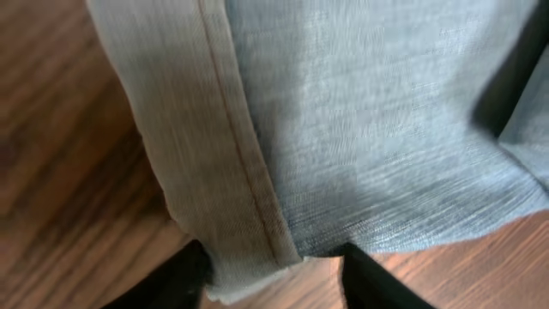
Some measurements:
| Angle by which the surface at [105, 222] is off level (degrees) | 0° |
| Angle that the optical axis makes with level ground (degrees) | 69° |
